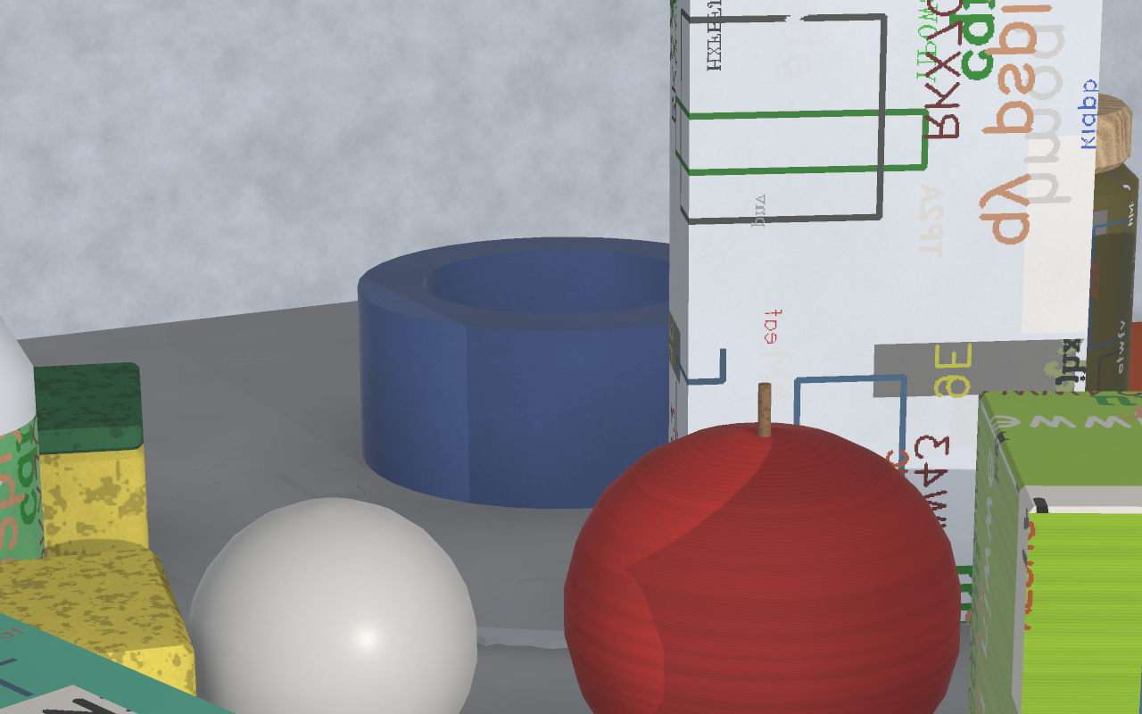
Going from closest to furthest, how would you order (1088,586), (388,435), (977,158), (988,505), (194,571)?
(1088,586) < (988,505) < (977,158) < (194,571) < (388,435)

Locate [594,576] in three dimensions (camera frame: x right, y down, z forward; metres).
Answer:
(0.004, 0.041, 0.498)

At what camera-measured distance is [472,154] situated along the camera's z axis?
10.646 ft

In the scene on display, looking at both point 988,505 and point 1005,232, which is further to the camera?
point 1005,232

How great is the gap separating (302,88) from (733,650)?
274.8cm

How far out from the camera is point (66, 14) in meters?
3.095

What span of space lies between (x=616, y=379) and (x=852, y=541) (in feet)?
0.674

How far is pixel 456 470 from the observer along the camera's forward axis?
2.284ft

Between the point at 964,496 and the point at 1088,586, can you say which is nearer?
the point at 1088,586

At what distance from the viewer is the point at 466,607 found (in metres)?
0.513

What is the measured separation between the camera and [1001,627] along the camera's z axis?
1.385 ft

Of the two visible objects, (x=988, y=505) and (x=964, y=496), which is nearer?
(x=988, y=505)

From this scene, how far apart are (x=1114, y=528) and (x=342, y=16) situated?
2.831 meters

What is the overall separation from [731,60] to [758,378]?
0.072m

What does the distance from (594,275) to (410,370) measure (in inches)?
3.59

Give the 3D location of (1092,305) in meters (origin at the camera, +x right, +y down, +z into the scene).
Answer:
(0.134, -0.013, 0.679)

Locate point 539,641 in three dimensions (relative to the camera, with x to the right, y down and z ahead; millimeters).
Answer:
(-7, 64, 594)

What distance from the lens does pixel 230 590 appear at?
0.501 metres

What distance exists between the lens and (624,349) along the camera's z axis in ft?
2.240

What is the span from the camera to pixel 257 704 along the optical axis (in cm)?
49.5

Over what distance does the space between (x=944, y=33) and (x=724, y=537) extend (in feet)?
0.474

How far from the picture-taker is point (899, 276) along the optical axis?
584 millimetres

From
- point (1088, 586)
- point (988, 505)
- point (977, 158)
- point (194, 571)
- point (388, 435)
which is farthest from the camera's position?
point (388, 435)
